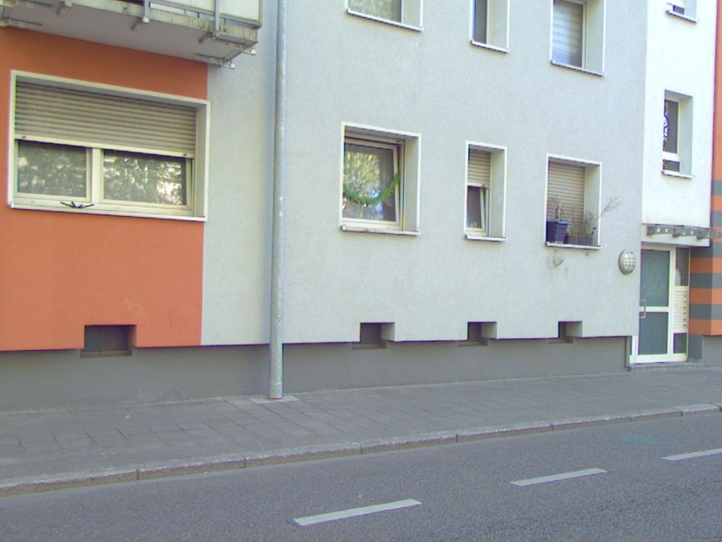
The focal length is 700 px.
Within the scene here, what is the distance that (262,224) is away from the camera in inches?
337

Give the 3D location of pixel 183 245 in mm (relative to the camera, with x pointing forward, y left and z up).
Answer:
(7986, 2067, 287)

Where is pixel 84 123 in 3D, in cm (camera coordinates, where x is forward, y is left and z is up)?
(768, 311, 158)

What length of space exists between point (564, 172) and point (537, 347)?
2873 mm

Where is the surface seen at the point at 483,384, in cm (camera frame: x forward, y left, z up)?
(992, -170, -153)

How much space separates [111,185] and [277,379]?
3.06 meters

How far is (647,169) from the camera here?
12.7 m

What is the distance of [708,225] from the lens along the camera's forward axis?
13.0 meters

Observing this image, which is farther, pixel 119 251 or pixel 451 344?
pixel 451 344

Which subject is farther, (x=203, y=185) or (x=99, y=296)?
(x=203, y=185)

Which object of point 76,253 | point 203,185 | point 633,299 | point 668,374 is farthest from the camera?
point 633,299

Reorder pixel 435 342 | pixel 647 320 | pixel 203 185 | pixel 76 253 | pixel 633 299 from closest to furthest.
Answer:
pixel 76 253
pixel 203 185
pixel 435 342
pixel 633 299
pixel 647 320

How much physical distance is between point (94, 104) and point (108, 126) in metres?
0.28

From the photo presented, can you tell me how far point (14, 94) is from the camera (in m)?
7.34

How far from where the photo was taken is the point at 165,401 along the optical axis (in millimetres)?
7821

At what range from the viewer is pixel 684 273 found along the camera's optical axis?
1401 centimetres

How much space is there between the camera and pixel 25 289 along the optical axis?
708cm

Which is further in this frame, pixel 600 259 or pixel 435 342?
pixel 600 259

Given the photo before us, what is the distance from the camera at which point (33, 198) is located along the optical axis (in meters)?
7.45

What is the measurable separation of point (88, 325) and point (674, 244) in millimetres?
11190

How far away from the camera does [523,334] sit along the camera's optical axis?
1133 cm

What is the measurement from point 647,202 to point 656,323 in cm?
232

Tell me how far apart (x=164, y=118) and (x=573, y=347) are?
298 inches
